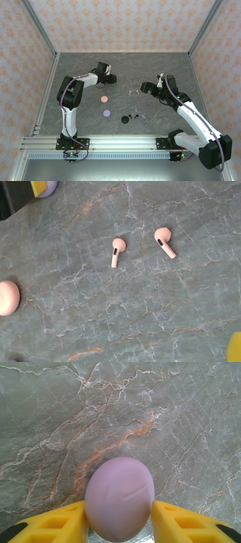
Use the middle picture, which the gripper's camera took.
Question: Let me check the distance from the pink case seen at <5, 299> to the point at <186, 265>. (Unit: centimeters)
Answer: Going straight from the pink case seen at <5, 299> to the point at <186, 265> covers 24.8 cm.

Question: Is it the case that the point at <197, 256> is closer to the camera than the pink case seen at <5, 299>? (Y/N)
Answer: Y

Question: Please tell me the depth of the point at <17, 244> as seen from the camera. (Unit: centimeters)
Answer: The range from the camera to the point at <17, 244> is 39.4 cm.

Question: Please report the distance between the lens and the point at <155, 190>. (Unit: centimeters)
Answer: From the viewpoint of this photo, the point at <155, 190> is 28.8 cm away.

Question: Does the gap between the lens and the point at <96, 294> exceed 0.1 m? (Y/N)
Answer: Y

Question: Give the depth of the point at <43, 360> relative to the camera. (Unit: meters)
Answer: Along the camera's viewing axis, the point at <43, 360> is 0.343 m out.

